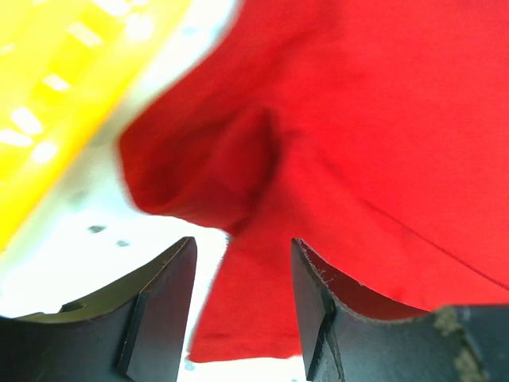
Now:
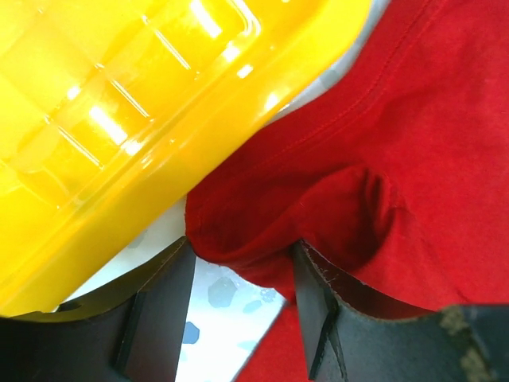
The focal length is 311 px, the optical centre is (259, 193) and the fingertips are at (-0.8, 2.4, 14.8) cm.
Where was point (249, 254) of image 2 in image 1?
[184, 201]
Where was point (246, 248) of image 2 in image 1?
[181, 197]
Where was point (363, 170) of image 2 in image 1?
[263, 112]
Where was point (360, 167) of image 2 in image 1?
[260, 108]
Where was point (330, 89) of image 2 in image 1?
[220, 45]
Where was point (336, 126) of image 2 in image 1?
[230, 76]
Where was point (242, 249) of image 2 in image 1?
[177, 198]
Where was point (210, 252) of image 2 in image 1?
[149, 205]
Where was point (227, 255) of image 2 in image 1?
[165, 205]
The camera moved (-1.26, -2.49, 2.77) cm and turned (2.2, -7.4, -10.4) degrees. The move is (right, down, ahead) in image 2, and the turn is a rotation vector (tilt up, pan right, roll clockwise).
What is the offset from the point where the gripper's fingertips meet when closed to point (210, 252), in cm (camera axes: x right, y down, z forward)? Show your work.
Same point in image 1: (149, 205)
Lens distortion: small
Without the rotation = (149, 205) rotated by (-2.2, 7.4, 10.4) degrees = (191, 200)
Shift in y = 200 - 252 = -52 px
Pixels from centre = 200 - 193 = 7 px
Depth = (focal length * move down - pixels from centre * move ahead) / shift = (311 * (-2.49) - 7 * 2.77) / (-52) = (-774.39 - 19.39) / (-52) = -793.78 / (-52) = 15.3 cm
Right of the camera = (x - centre x) * depth / focal length = (210 - 259) * 15.3 / 311 = -2.4 cm
Down from the camera = (y - centre y) * depth / focal length = (252 - 193) * 15.3 / 311 = 2.9 cm
Offset = (right, down, depth) - fingertips = (-2.4, 2.9, 15.3) - (-0.8, 2.4, 14.8) = (-1.6, 0.5, 0.5) cm
Would the fingertips close on that exact spot? yes
